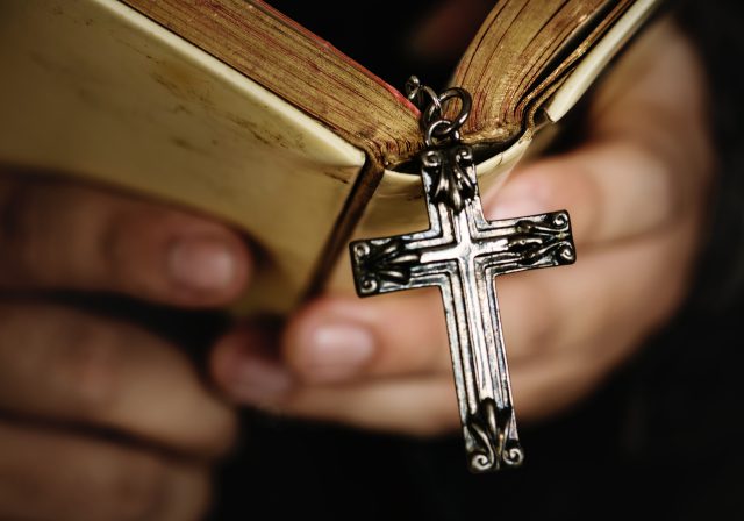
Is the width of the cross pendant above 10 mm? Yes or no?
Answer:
yes
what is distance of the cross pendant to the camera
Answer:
approximately 161 mm
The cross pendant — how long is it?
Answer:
approximately 52 mm
